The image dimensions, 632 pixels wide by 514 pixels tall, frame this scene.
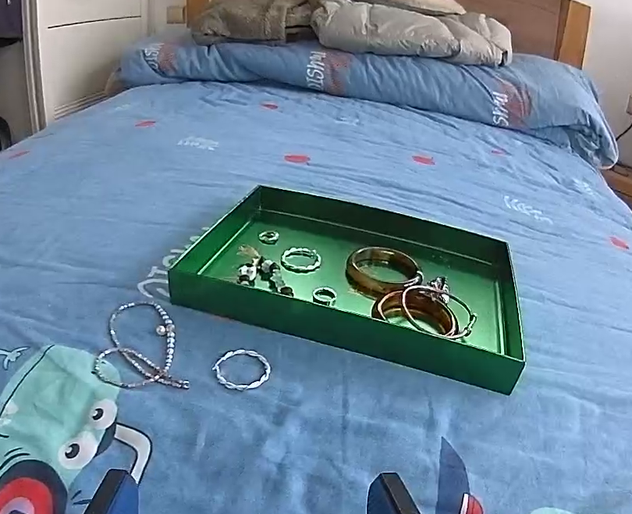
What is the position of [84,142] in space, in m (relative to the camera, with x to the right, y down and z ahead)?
(-0.436, -0.240, 0.844)

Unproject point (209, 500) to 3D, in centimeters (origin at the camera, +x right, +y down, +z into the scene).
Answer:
(-6.1, 14.2, 25.2)

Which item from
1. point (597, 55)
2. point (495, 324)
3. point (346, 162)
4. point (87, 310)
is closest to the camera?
point (87, 310)

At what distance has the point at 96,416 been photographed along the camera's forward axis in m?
0.293

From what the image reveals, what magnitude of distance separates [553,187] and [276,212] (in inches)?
25.84

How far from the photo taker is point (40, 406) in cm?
29.3

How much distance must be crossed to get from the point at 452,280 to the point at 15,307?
43.7 cm

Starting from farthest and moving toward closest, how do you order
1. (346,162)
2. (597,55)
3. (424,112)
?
1. (597,55)
2. (424,112)
3. (346,162)

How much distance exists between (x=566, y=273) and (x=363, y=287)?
29.6 cm

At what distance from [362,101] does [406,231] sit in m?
0.881

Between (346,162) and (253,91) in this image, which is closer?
(346,162)

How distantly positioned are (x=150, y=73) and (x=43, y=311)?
4.024 ft

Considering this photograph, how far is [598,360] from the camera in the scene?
410 mm

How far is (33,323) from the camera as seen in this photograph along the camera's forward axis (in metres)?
0.367

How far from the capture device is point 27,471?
9.76 inches

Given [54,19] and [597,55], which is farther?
[597,55]

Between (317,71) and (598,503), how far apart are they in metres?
1.305

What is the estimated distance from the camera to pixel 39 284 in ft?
1.357

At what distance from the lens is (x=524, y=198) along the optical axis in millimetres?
801

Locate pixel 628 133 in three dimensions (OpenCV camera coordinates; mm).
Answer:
(1322, -588, 1686)

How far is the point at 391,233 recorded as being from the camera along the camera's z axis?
0.554m

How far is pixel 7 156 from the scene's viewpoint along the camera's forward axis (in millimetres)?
822
